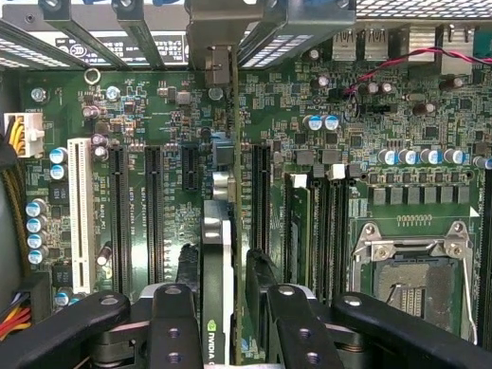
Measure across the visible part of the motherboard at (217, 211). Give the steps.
Actual span: about 26.6 cm
Edges: (40, 225), (485, 190)
Apparent span = sqrt((485 - 40)^2 + (225 - 190)^2) = 446 px
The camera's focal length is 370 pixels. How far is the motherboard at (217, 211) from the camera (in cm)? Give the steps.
Depth = focal length * actual span / apparent span = 370 * 26.6 / 446 = 22.1 cm
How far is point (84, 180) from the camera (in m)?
0.206
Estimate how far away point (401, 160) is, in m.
0.219
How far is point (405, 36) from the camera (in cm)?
19.2
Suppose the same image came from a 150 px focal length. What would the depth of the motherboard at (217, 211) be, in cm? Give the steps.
Depth = focal length * actual span / apparent span = 150 * 26.6 / 446 = 8.9 cm
